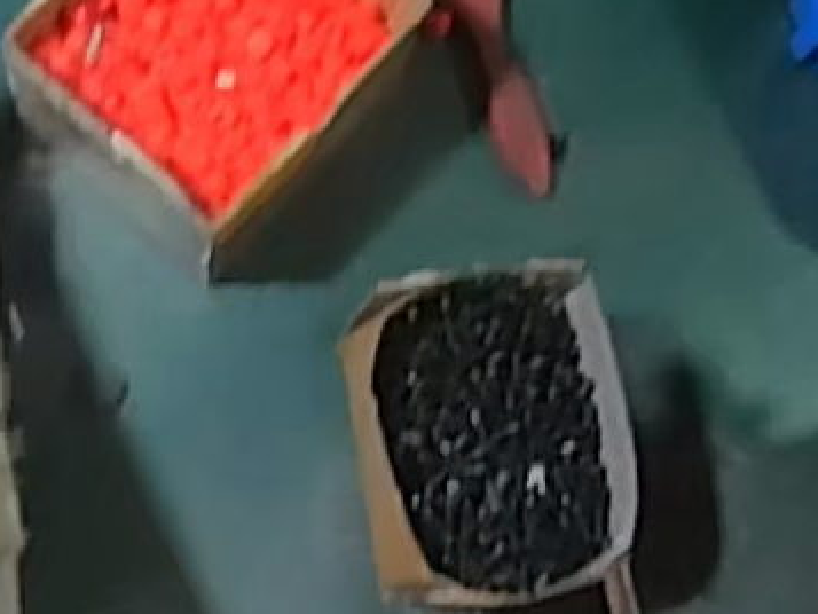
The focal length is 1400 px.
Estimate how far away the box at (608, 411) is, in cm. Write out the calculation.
Edge pixels: (491, 268), (491, 608)
True size ≈ 15.9 cm
Size in the image = 608 - 268 = 340 px
Depth = focal length · true size / size in the image = 1400 · 15.9 / 340 = 65.5 cm
